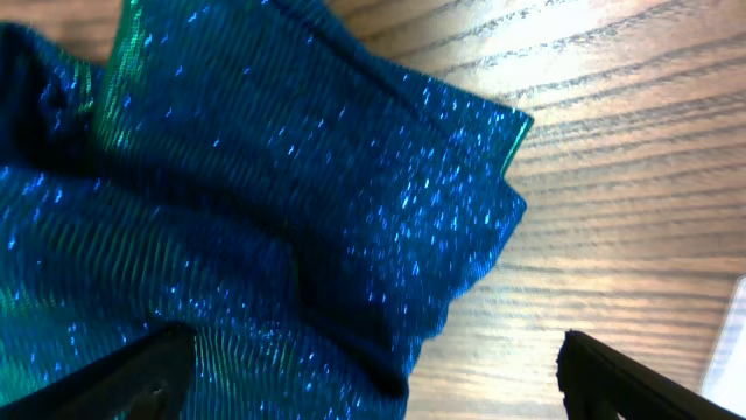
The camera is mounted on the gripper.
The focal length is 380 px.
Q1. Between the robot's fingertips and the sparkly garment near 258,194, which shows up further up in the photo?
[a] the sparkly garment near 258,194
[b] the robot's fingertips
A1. a

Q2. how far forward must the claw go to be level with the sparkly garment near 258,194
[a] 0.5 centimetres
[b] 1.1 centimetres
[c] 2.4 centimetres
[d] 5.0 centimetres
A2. d

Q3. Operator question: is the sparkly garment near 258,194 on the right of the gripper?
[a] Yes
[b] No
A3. b

